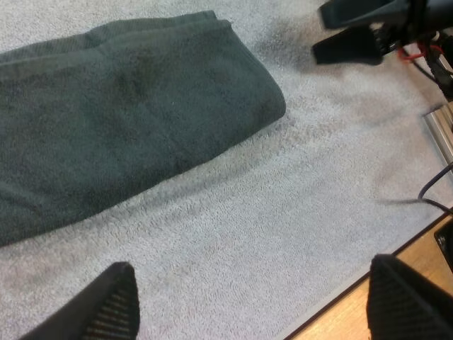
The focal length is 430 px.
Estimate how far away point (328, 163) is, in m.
0.48
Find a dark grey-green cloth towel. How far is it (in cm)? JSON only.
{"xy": [112, 109], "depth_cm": 36.4}
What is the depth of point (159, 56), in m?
0.41
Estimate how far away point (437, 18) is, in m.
0.39
